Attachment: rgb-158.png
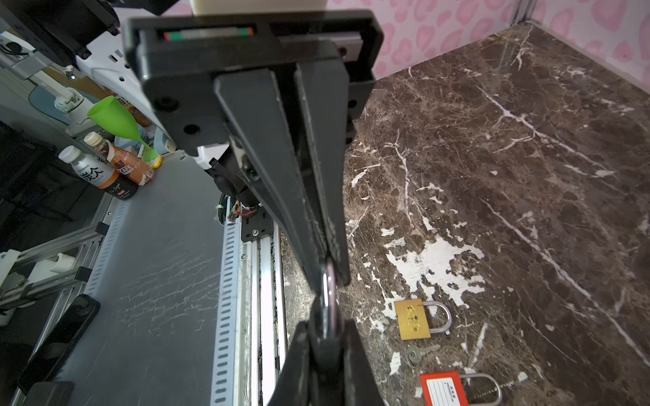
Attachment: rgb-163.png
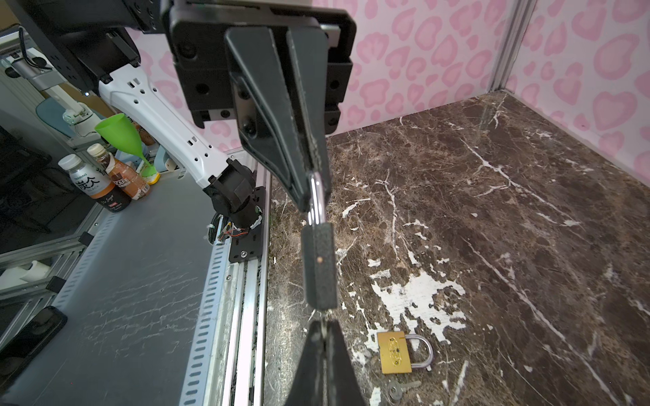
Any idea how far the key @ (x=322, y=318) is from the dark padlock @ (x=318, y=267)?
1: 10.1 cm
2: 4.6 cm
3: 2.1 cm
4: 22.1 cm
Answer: 3
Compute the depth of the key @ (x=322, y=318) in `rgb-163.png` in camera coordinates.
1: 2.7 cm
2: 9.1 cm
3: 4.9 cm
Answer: 2
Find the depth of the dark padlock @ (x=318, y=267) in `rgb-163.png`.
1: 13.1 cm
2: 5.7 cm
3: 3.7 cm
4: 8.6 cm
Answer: 4
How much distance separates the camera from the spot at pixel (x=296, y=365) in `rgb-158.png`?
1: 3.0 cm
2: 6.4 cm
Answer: 2
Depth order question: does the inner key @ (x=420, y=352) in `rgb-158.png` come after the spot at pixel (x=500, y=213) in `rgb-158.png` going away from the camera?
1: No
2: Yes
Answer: 1
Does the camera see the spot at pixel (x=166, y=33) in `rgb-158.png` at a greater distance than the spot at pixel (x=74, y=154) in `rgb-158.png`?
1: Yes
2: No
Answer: 2
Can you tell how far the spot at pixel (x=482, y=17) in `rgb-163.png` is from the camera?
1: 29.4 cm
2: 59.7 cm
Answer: 2
